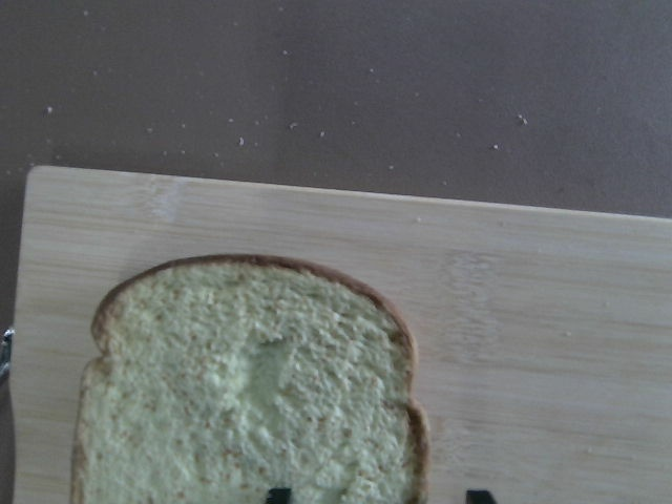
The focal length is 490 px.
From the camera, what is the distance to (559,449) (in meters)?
0.16

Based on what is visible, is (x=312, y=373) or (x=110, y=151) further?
(x=110, y=151)

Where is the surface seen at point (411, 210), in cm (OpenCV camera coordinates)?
(2.6, -1.4, 16.9)

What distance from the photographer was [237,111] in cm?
18.6

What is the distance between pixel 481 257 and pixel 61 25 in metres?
0.18

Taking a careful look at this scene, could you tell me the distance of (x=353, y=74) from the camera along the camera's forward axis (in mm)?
183

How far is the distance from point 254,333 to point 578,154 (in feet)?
0.43

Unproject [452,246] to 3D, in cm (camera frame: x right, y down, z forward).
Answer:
(4.0, -0.1, 16.8)

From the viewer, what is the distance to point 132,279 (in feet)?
0.50

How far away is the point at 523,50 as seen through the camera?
178 mm

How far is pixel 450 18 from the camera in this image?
0.18 meters

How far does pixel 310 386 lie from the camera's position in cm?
15.0

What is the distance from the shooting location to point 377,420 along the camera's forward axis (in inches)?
5.95

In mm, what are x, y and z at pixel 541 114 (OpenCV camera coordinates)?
(75, -50, 178)

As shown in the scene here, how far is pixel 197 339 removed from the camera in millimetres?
152

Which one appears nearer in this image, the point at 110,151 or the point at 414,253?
the point at 414,253

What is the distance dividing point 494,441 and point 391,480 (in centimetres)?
3.9

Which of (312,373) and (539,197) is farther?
(539,197)

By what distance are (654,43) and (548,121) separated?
0.05m

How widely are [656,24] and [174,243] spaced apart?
0.19 m

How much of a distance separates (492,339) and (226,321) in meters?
0.09
